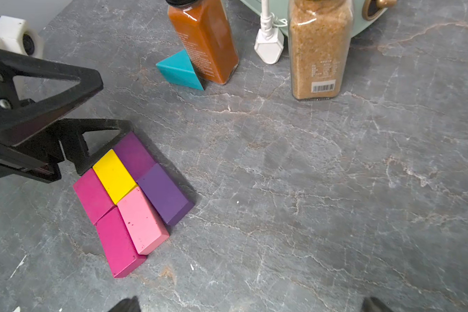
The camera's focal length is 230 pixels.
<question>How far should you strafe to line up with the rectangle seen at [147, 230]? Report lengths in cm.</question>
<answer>10.2 centimeters to the left</answer>
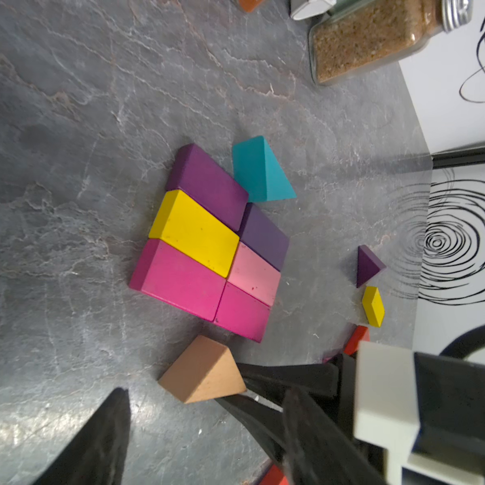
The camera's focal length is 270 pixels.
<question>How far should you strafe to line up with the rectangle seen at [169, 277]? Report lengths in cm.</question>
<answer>2.1 centimeters to the left</answer>
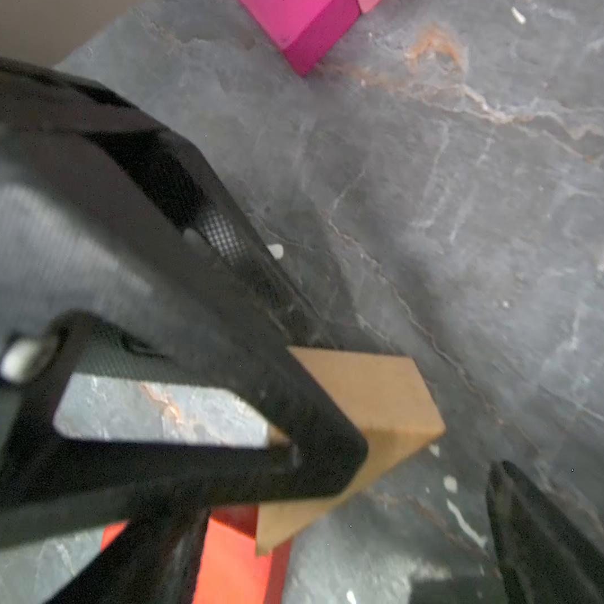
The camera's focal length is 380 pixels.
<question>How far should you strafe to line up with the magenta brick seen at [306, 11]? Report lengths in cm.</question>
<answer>1.5 centimeters to the left</answer>
